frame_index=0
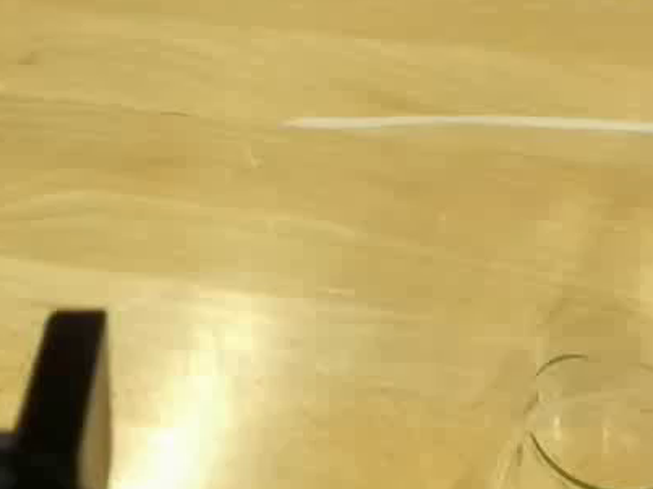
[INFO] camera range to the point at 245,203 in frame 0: 54 cm
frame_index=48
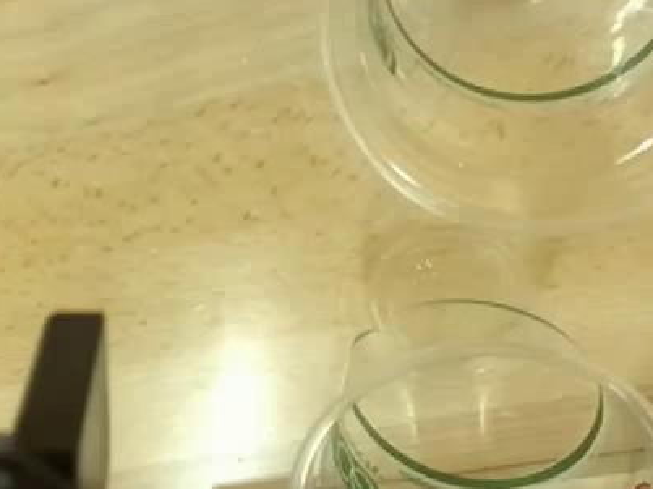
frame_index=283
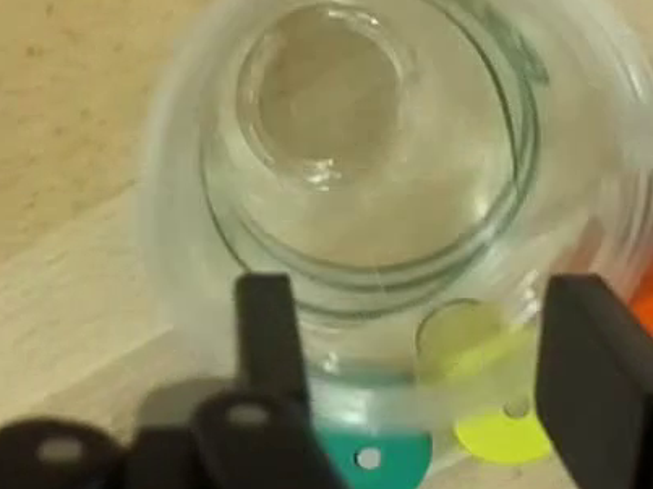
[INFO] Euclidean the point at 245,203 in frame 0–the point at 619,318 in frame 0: 18 cm
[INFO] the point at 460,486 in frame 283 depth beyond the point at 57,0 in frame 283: 6 cm
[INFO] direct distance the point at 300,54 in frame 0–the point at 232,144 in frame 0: 5 cm
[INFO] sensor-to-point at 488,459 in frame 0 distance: 58 cm
